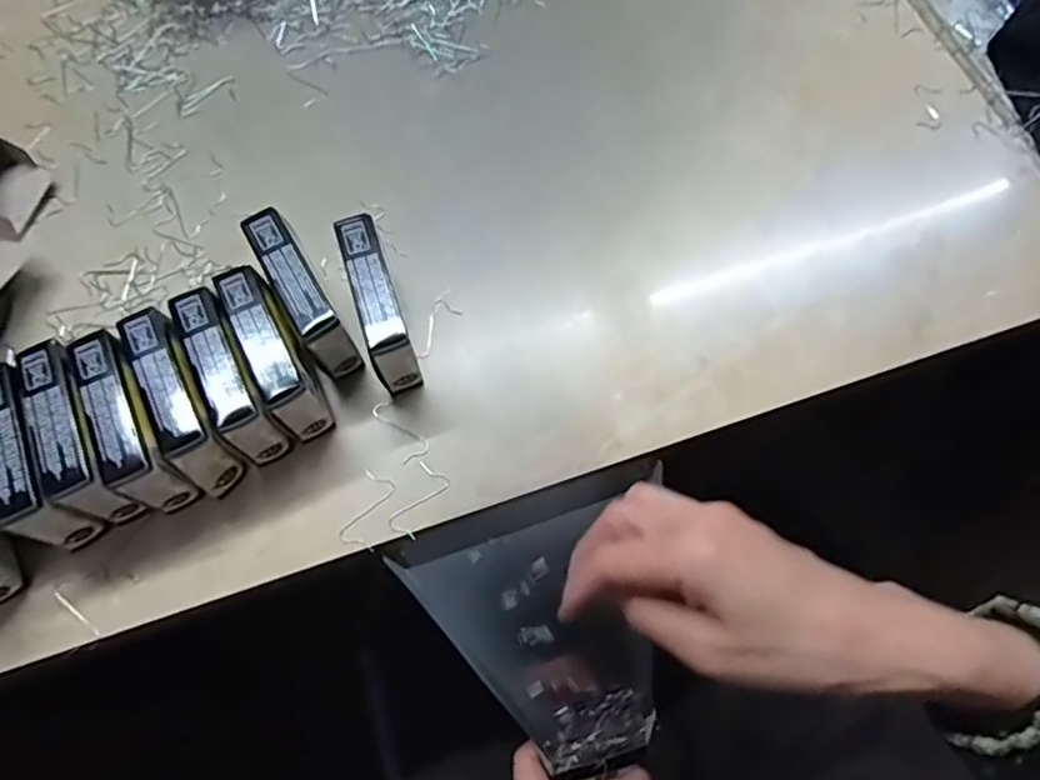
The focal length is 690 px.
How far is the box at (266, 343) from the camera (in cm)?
33.8
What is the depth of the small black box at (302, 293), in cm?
35.0
